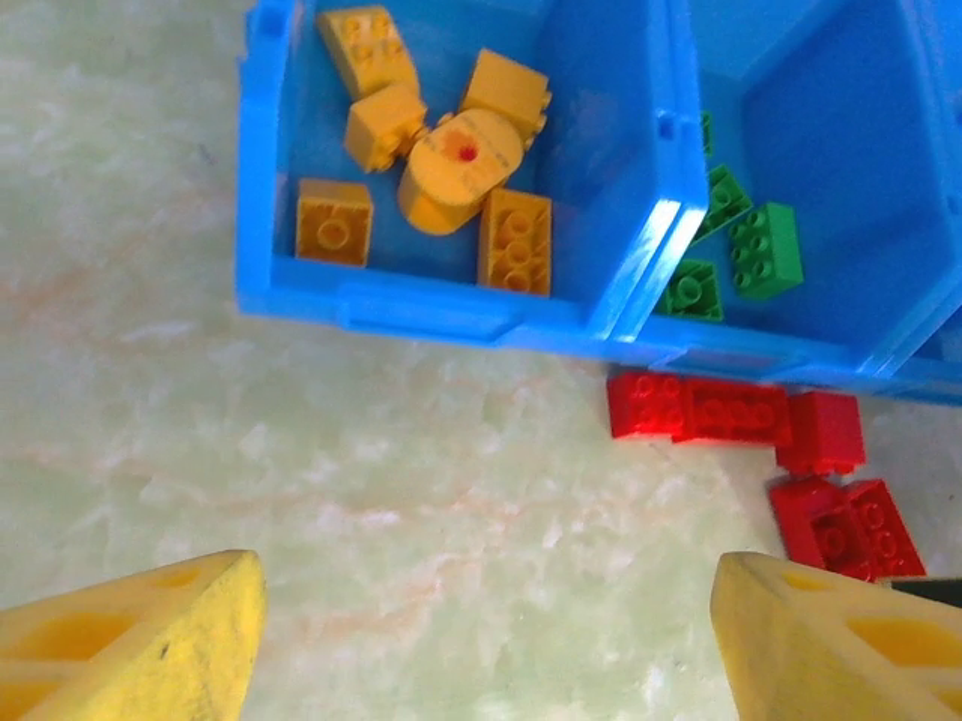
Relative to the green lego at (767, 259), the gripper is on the left.
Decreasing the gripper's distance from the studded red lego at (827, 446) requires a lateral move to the right.
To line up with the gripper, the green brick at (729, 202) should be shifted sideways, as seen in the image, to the left.
